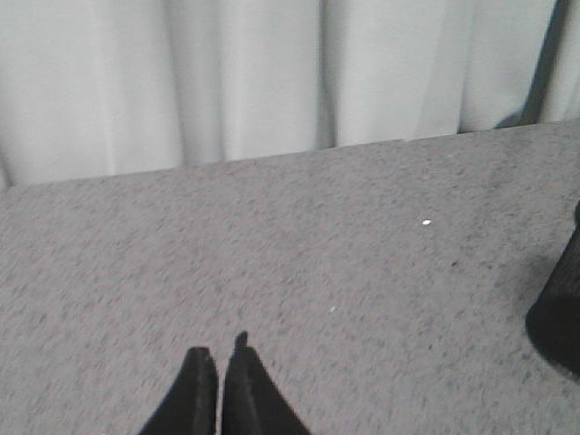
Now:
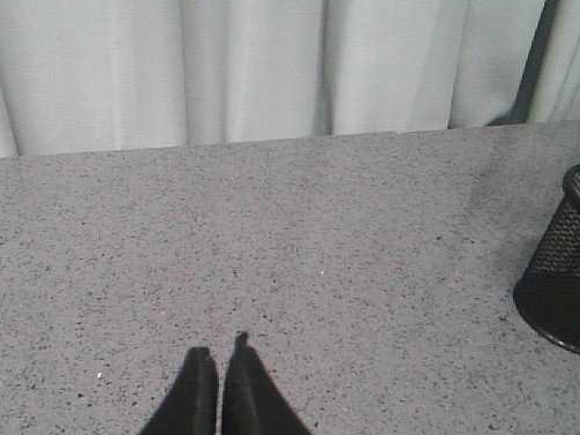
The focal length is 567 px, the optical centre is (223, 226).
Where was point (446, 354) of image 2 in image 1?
[468, 402]
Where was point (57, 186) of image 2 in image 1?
[49, 220]
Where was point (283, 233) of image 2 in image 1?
[289, 265]
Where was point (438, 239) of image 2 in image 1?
[453, 265]
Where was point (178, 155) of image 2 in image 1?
[175, 178]
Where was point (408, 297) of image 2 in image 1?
[425, 335]
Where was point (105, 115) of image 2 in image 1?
[97, 140]
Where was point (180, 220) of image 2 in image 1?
[180, 255]
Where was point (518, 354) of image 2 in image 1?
[543, 399]
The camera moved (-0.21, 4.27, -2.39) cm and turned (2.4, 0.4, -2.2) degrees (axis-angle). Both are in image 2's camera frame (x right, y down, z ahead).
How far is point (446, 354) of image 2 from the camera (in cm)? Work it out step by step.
In image 1: (468, 402)
Lens distortion: small
Without the rotation = (468, 402) rotated by (-2.4, -0.4, 2.2) degrees = (459, 437)
Shift in y = 437 − 354 = 83 px
Pixels from centre = 437 − 226 = 211 px
Depth = (focal length × move down − pixels from centre × move ahead) / shift = (567 × 4.27 − 211 × (-2.39)) / 83 = (2421.09 − (-504.29)) / 83 = 2925.38 / 83 = 35.2 cm
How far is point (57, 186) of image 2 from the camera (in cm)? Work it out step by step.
In image 1: (49, 220)
Lens distortion: small
Without the rotation = (49, 220) rotated by (-2.4, -0.4, 2.2) degrees = (45, 237)
Shift in y = 237 − 186 = 51 px
Pixels from centre = 237 − 226 = 11 px
Depth = (focal length × move down − pixels from centre × move ahead) / shift = (567 × 4.27 − 11 × (-2.39)) / 51 = (2421.09 − (-26.29)) / 51 = 2447.38 / 51 = 48.0 cm
